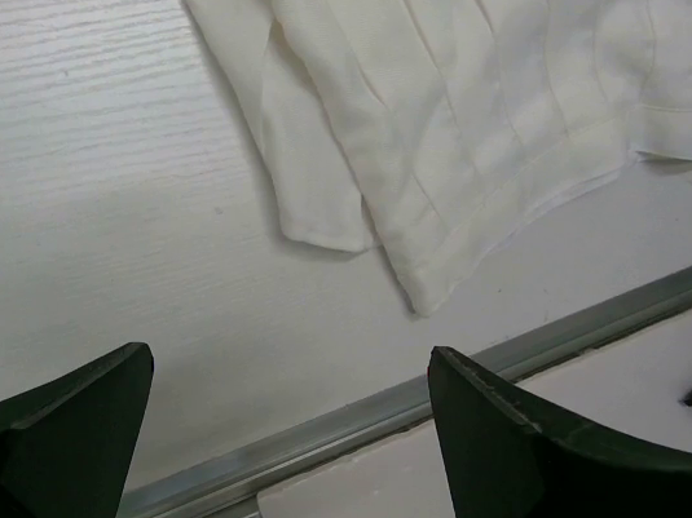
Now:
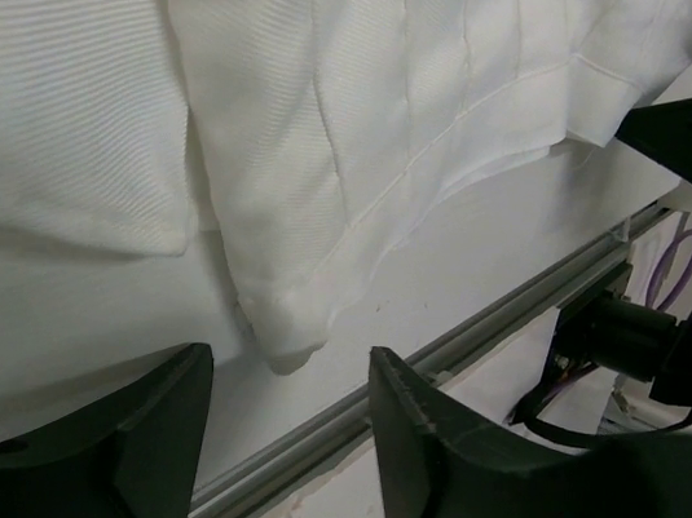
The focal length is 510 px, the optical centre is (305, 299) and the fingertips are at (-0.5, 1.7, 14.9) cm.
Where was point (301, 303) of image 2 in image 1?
[427, 276]
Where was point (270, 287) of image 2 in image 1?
[408, 267]
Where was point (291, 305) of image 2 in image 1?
[422, 277]
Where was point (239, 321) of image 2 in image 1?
[400, 289]
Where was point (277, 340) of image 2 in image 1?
[418, 298]
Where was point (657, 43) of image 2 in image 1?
out of view
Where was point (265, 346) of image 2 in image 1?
[413, 302]
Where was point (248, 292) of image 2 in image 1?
[402, 273]
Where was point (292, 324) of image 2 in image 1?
[425, 289]
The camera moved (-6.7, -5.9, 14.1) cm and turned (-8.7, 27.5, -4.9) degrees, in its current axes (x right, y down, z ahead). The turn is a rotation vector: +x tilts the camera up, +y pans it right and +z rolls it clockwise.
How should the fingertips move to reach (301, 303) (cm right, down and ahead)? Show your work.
Same point in image 1: (427, 276)
Lens distortion: small
With the camera's turn undone = (427, 276) rotated by (8.7, -27.5, 4.9) degrees = (182, 196)
Shift in x = 182 − 301 = -119 px
Pixels from centre = 182 − 305 = -123 px
Depth = (focal length × move right − pixels from centre × move ahead) ÷ shift = (510 × (-6.7) − (-123) × 14.1) ÷ (-119) = (-3417 − (-1734.3)) ÷ (-119) = -1682.7 ÷ (-119) = 14.1 cm
Right of the camera = (x − centre x) × depth ÷ focal length = (301 − 305) × 14.1 ÷ 510 = -0.1 cm
Down from the camera = (y − centre y) × depth ÷ focal length = (303 − 299) × 14.1 ÷ 510 = 0.1 cm
From the fingertips = (right, down, depth) − fingertips = (-0.1, 0.1, 14.1) − (-0.5, 1.7, 14.9) = (0.4, -1.6, -0.8) cm
Would closing now pinch that exact spot? maybe
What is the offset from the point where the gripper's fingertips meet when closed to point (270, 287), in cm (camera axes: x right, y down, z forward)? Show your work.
Same point in image 1: (408, 267)
Lens distortion: small
With the camera's turn undone = (408, 267) rotated by (8.7, -27.5, 4.9) degrees = (163, 184)
Shift in x = 163 − 270 = -107 px
Pixels from centre = 163 − 305 = -142 px
Depth = (focal length × move right − pixels from centre × move ahead) ÷ shift = (510 × (-6.7) − (-142) × 14.1) ÷ (-107) = (-3417 − (-2002.2)) ÷ (-107) = -1414.8 ÷ (-107) = 13.2 cm
Right of the camera = (x − centre x) × depth ÷ focal length = (270 − 305) × 13.2 ÷ 510 = -0.9 cm
Down from the camera = (y − centre y) × depth ÷ focal length = (287 − 299) × 13.2 ÷ 510 = -0.3 cm
From the fingertips = (right, down, depth) − fingertips = (-0.9, -0.3, 13.2) − (-0.5, 1.7, 14.9) = (-0.4, -2.0, -1.7) cm
Would closing now pinch that exact spot? no
